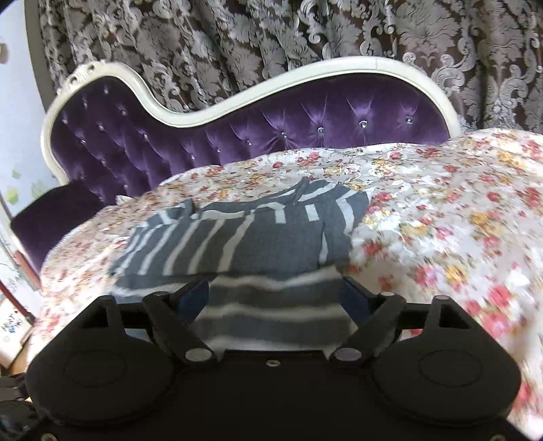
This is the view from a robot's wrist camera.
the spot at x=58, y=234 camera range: 59.5 centimetres
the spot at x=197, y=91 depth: 66.5 centimetres
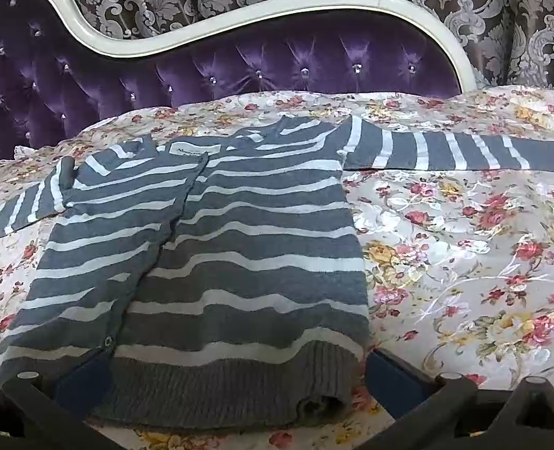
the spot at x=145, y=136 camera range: 55.2 centimetres
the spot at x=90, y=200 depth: 41.5 centimetres
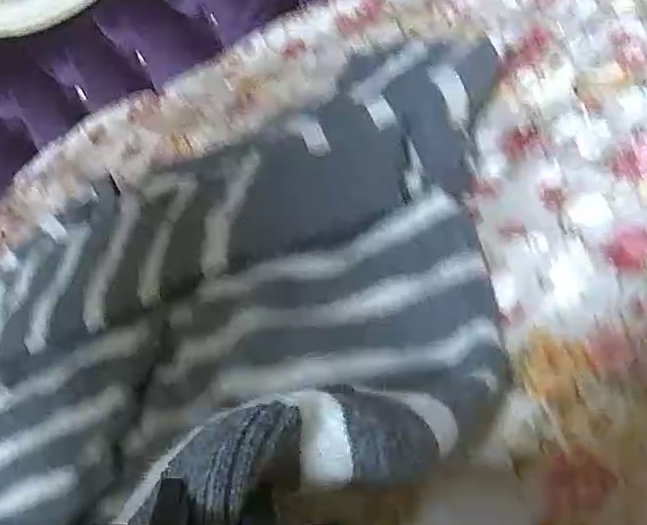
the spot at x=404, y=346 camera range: 26.9 centimetres
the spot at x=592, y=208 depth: 28.0 centimetres
